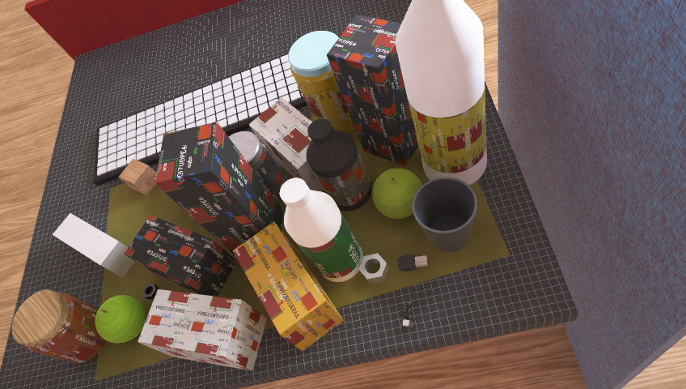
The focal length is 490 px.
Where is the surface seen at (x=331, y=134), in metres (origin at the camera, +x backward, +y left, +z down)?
(-0.589, 0.014, -0.072)

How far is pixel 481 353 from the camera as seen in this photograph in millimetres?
1327

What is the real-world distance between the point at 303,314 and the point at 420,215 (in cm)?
18.3

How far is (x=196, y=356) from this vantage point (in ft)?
1.979

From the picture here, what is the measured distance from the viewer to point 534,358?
1.288 metres

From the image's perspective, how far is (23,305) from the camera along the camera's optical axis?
0.639m

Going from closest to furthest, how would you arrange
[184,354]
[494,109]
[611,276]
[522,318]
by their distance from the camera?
[522,318] < [184,354] < [494,109] < [611,276]

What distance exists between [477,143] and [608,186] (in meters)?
0.290

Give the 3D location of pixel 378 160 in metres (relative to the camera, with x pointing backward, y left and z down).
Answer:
(-0.728, -0.053, -0.050)

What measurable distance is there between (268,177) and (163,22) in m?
0.563

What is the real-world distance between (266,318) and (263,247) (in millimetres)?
103

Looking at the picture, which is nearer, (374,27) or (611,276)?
(374,27)

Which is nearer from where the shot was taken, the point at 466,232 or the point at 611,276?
the point at 466,232

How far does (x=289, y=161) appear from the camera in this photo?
67.3 centimetres

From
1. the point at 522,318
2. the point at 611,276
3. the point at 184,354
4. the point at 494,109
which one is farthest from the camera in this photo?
the point at 611,276

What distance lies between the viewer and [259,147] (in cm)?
65.6

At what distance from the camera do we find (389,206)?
629 millimetres

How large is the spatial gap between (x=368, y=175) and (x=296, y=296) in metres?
0.230

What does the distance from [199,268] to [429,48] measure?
1.288 feet

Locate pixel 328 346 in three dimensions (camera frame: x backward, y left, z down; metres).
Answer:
(-0.608, 0.018, 0.187)

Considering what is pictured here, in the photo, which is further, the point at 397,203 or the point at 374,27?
the point at 397,203

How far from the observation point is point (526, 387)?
1.259 meters

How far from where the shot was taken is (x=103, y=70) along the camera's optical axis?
1.029 meters
